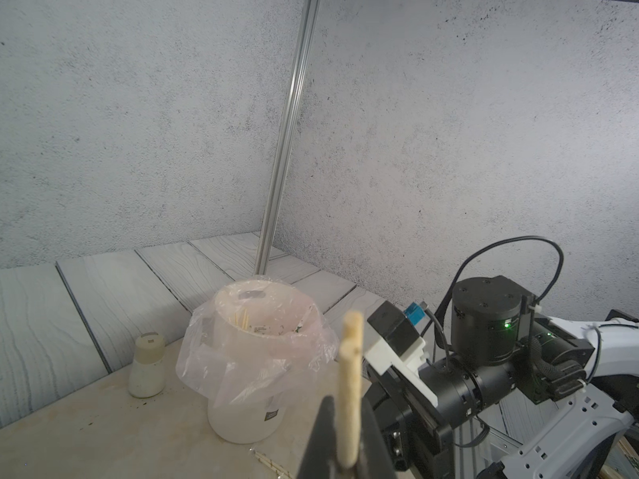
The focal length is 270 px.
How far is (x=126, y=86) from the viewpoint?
0.470 metres

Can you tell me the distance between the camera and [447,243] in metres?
0.674

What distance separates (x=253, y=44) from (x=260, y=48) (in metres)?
0.024

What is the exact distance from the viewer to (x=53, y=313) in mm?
474

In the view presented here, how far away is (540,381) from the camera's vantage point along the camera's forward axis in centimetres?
23.9

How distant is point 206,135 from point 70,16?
25.0 centimetres

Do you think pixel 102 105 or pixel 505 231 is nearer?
pixel 102 105

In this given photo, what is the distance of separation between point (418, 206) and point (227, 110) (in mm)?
516

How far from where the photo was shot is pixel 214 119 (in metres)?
0.630

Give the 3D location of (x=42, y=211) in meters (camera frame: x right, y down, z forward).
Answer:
(-0.409, -0.038, 0.429)

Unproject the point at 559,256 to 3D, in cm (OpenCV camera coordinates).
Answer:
(50.1, 3.2, 52.2)

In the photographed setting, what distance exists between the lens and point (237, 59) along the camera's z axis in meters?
0.630

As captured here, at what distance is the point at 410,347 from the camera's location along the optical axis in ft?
0.682

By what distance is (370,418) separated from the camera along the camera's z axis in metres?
0.076

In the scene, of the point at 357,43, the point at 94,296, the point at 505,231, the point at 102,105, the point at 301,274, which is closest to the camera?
the point at 102,105

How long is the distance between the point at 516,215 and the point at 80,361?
954 mm

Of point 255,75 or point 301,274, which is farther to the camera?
point 301,274

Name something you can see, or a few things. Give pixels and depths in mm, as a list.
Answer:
- chopsticks (350, 385): 60 mm
